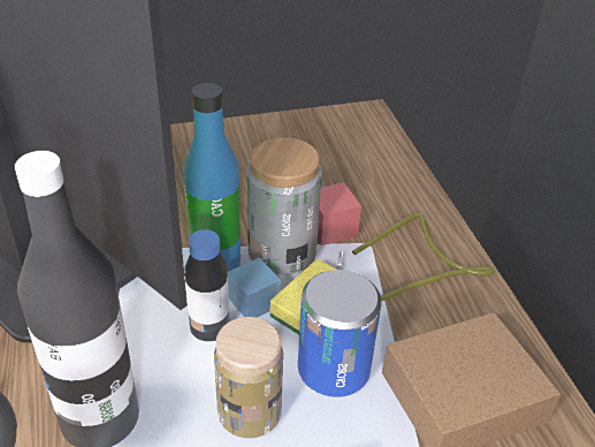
1. I'm trying to tell which is farther from the camera, the jar at (283, 204) or the can at (337, 332).
The jar.
2. The jar at (283, 204) is how far from the can at (337, 332)? Report lengths in millimetres. No need to be exact. Say it as you would aloud.
One hundred seventy-three millimetres.
3. I'm checking: the block at (252, 288) further than 300 millimetres from the camera? Reply YES or NO.
YES.
4. What is the distance between the camera and pixel (313, 389)? Report lengths in millimetres. No need to be exact. Say it as you would aloud.
Seven hundred eight millimetres.
5. Roughly how far is pixel (513, 353) from the block at (252, 288) in the actual scene? Report lengths in millimetres. No need to be exact. Say it as you would aloud.
Two hundred sixty-eight millimetres.
6. Pixel (541, 376) — depth? Report lengths in millimetres. No need to be exact. Say it as you would aloud.
Six hundred eighty-two millimetres.
7. Pixel (134, 169) and pixel (20, 210): which is further from the camera?
Pixel (20, 210).
